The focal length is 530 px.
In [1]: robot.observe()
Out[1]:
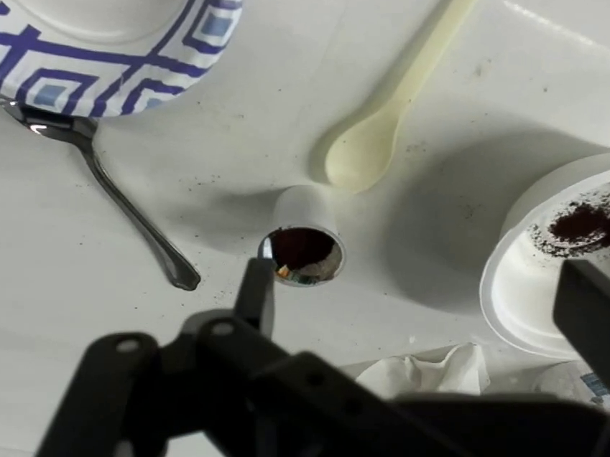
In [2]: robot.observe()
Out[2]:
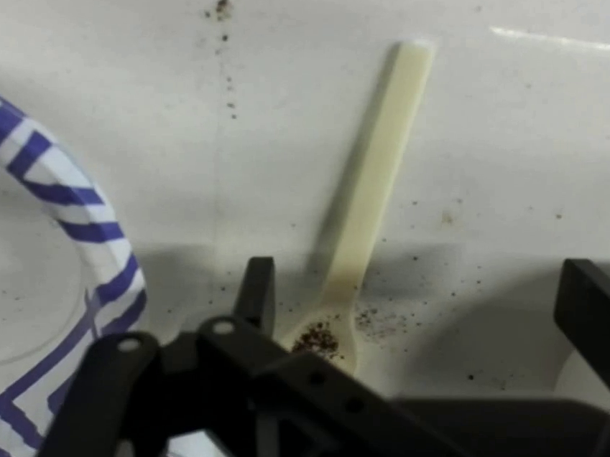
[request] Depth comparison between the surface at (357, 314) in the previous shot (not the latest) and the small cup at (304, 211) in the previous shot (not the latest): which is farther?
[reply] The surface at (357, 314) in the previous shot (not the latest)
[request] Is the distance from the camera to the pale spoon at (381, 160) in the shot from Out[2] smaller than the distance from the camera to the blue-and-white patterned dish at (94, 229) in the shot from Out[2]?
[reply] No
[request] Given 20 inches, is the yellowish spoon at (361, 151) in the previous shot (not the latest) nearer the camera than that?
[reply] Yes
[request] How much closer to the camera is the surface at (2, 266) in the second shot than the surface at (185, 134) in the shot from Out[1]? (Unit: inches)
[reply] 4.9 inches
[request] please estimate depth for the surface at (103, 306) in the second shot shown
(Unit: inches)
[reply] ~5.6 inches
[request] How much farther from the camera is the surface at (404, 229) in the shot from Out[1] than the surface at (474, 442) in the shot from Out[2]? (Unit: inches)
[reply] 10.2 inches
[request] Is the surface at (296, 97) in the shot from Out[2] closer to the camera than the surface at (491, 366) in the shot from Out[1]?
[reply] Yes
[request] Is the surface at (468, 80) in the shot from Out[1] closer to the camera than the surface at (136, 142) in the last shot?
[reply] No
